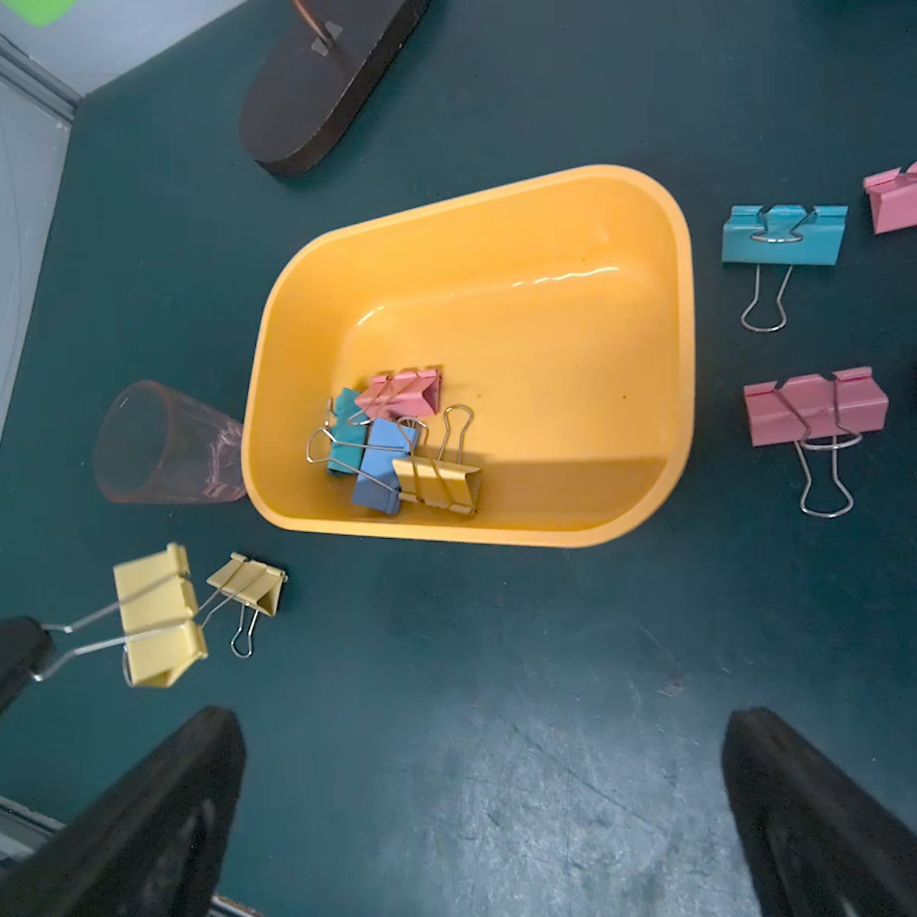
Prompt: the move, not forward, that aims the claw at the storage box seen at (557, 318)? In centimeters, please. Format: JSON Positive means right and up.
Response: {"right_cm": 4.8, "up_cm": 1.6}

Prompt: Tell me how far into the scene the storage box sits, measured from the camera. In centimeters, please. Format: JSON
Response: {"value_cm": 30.3}

